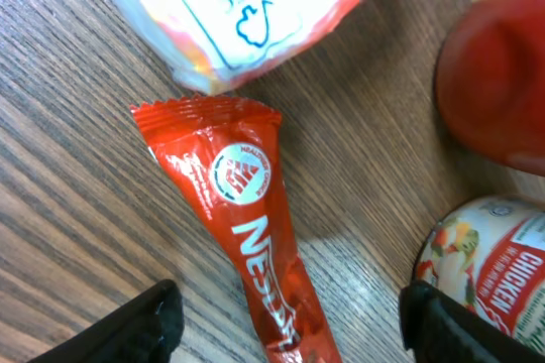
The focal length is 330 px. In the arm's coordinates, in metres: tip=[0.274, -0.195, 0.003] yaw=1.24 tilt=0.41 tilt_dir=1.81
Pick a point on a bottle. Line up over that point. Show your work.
Bottle: pixel (527, 69)
Where the gripper would land: (285, 287)
Gap right in the picture: about 0.050 m
Gap up in the picture: about 0.064 m
Picture right, in the arm's axes = (cos(yaw), sin(yaw)) = (cos(1.24), sin(1.24)) = (0.325, 0.946)
Picture up, in the arm's axes = (-sin(yaw), cos(yaw)) = (-0.946, 0.325)
Move = gap right * picture right + gap up * picture up = 0.050 * (0.325, 0.946) + 0.064 * (-0.946, 0.325) = (-0.044, 0.068) m
New position = tip + move = (0.274, -0.195) + (-0.044, 0.068) = (0.230, -0.127) m
Distance to move = sqrt((-0.044)^2 + 0.068^2) = 0.081 m
Already lined up (within 0.02 m)? 0.081 >= 0.02, so no
